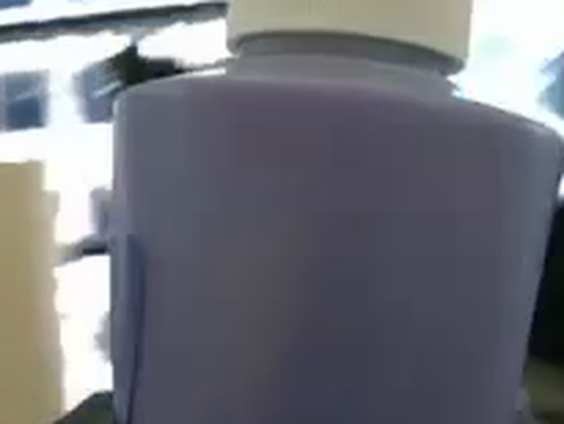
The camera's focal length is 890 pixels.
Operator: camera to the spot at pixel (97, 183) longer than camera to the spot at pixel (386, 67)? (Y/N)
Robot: Y.
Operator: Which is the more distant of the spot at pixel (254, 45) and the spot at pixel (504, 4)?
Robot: spot at pixel (504, 4)
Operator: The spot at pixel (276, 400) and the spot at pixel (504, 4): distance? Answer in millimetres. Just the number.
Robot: 3309
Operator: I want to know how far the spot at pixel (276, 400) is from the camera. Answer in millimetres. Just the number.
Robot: 78
